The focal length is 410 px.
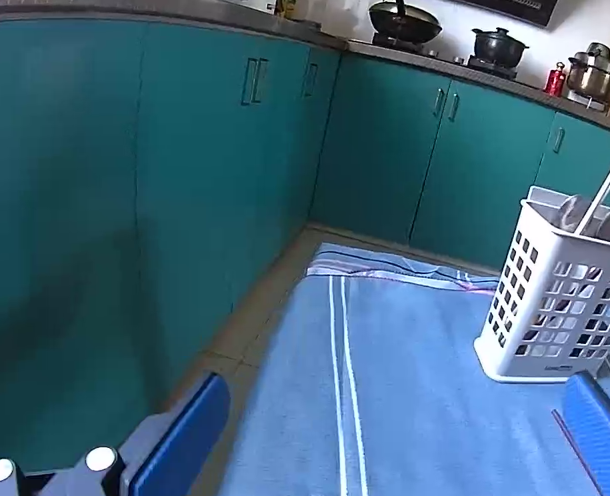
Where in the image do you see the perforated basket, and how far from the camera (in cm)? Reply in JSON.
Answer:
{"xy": [572, 294], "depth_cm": 28.8}

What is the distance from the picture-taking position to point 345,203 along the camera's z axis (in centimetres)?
167.2

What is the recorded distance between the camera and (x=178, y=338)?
0.812m

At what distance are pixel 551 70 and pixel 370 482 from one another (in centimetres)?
207.2

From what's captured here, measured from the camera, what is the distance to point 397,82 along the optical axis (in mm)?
1419

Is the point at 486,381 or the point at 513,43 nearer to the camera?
the point at 486,381

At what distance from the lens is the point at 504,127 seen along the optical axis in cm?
136.0

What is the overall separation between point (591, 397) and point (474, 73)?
148.4 cm

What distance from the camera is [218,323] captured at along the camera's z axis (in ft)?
3.355

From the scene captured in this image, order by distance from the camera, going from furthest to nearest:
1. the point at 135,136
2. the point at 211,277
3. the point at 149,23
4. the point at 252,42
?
the point at 211,277
the point at 252,42
the point at 135,136
the point at 149,23

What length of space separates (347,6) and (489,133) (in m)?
1.003

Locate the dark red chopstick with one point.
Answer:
[561,423]

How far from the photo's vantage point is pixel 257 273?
4.079ft

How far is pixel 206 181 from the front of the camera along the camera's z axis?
780mm

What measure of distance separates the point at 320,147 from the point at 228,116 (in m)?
0.835

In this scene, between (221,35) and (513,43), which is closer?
(221,35)

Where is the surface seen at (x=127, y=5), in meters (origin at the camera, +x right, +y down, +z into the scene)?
(-0.225, -0.278, 0.389)

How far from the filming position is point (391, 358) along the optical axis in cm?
35.7

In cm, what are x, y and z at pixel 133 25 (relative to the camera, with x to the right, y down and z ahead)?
(-23.2, -27.4, 43.3)
